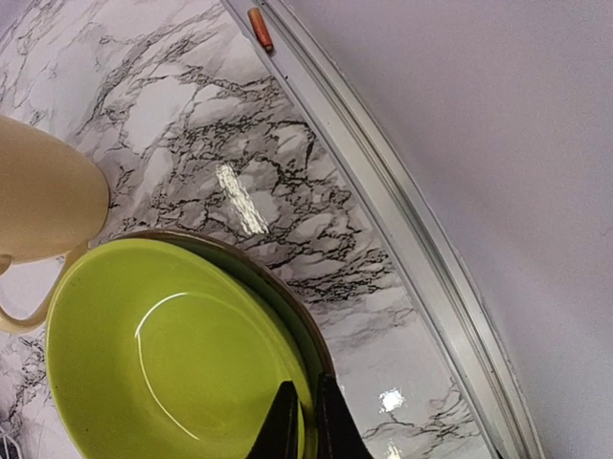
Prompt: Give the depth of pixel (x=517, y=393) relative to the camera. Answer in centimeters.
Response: about 19.3 cm

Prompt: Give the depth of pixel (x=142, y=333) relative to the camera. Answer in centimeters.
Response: about 13.3 cm

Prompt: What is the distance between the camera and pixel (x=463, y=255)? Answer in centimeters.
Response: about 20.3 cm

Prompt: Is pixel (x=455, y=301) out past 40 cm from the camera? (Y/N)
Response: N

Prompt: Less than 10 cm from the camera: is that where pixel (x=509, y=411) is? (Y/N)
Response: N

